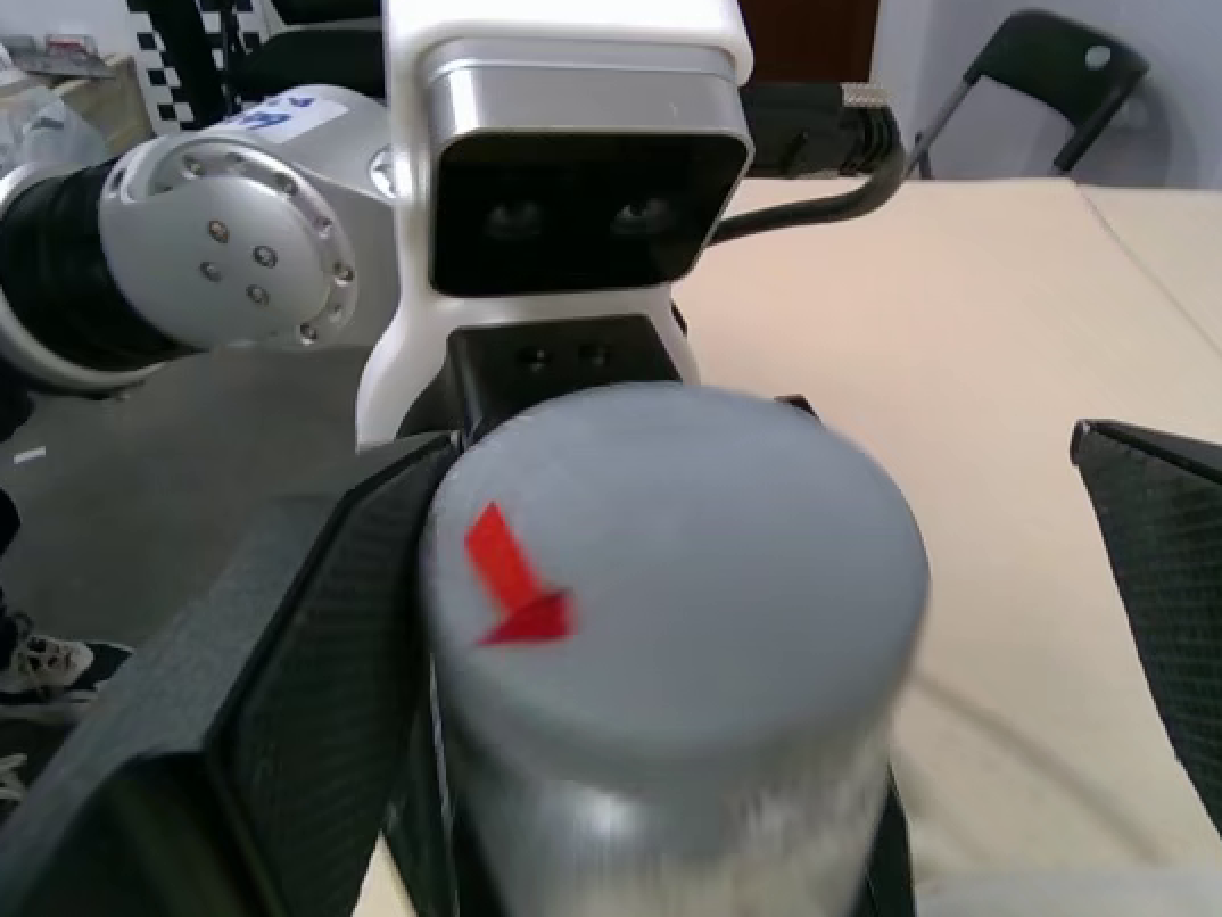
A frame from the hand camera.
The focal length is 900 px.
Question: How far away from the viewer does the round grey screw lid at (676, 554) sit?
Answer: 8 centimeters.

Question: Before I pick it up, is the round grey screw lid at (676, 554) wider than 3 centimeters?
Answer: Yes.

